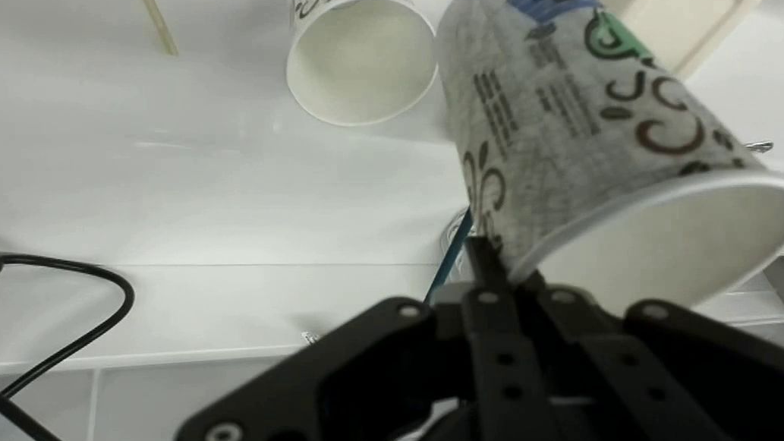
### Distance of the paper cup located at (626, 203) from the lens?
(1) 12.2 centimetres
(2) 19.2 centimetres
1

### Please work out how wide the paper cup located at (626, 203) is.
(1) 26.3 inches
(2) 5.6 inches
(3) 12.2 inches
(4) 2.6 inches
4

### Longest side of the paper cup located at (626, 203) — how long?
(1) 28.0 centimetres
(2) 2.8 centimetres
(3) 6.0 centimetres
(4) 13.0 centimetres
4

